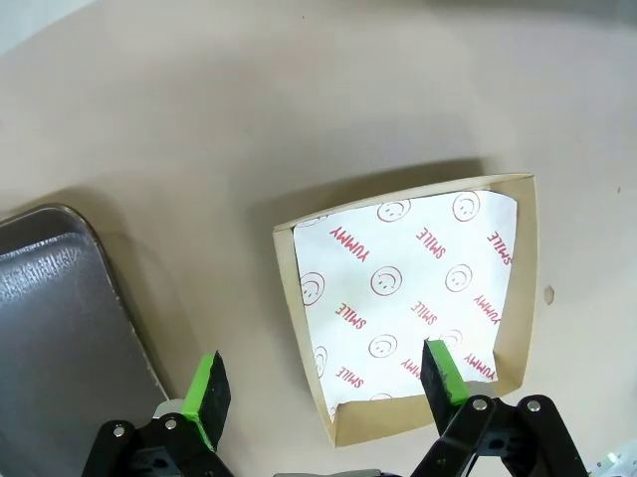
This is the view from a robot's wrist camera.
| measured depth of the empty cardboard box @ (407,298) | 19.8 cm |
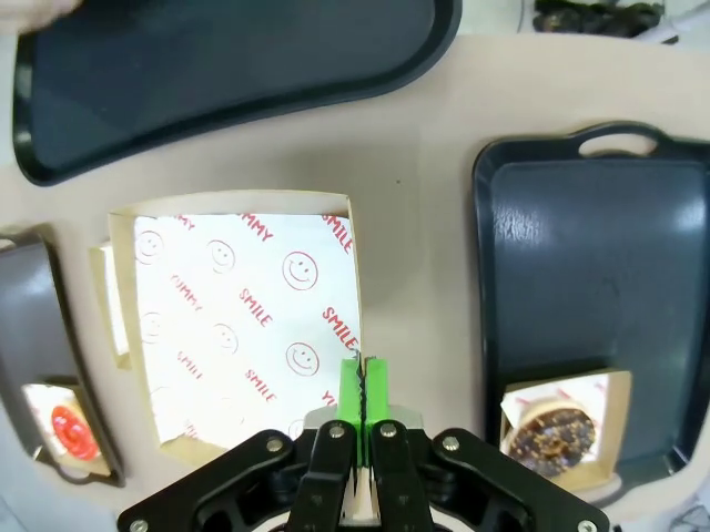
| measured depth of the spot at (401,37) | 30.8 cm |
